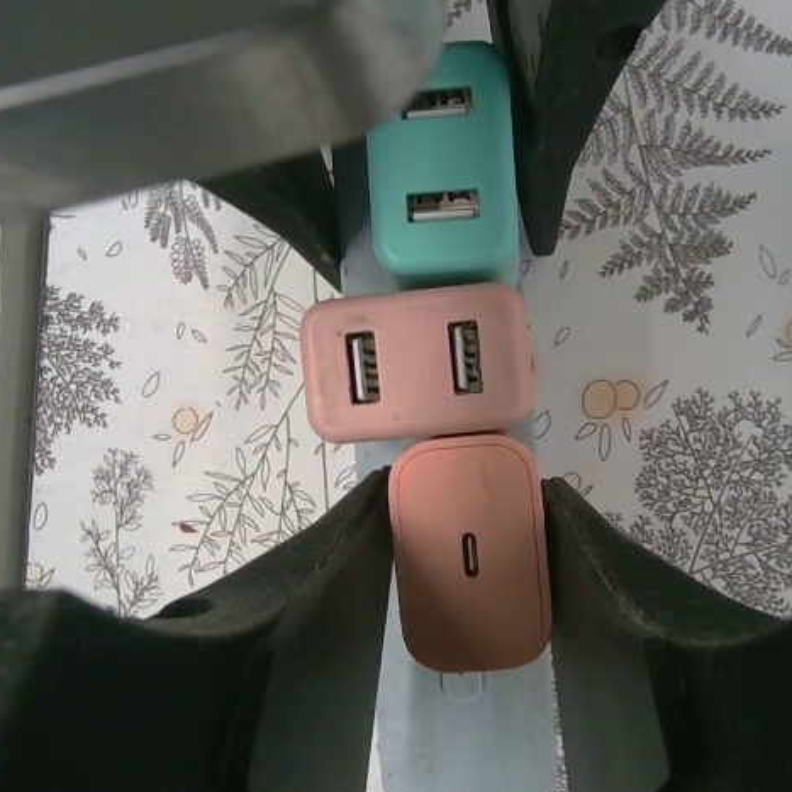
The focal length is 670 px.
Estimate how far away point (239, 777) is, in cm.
6.1
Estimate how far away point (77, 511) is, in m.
0.193
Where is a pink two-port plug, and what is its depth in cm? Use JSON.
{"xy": [421, 363], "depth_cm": 11.5}
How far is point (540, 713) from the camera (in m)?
0.164
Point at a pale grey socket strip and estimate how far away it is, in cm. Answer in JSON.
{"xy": [470, 747], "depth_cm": 16.3}
